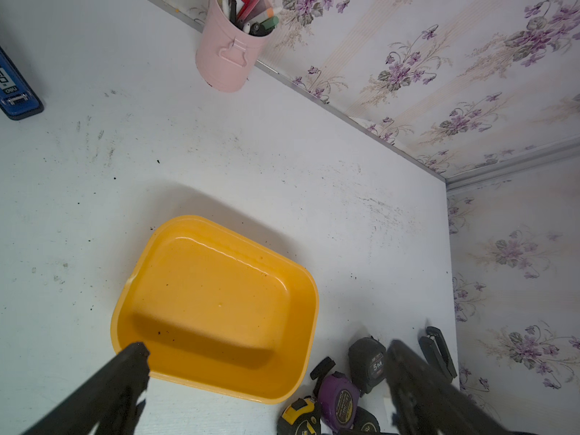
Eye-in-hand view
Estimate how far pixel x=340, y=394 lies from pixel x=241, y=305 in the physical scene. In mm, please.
205mm.
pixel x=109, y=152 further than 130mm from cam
Yes.
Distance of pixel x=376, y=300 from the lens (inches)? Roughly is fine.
21in.
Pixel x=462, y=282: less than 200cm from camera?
Yes.
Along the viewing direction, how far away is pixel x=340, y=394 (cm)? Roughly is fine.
39cm.
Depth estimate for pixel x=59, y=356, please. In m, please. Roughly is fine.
0.24m.
